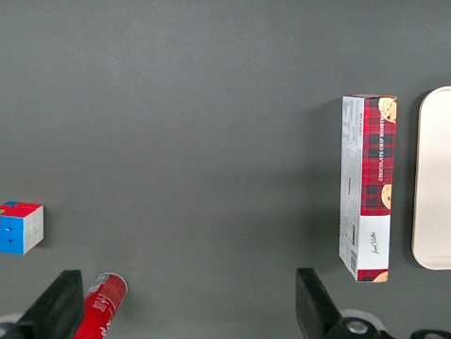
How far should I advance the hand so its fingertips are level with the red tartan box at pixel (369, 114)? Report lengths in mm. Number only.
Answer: 279
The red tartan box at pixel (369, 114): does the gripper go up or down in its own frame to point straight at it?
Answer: up
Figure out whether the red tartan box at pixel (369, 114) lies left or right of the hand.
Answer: right
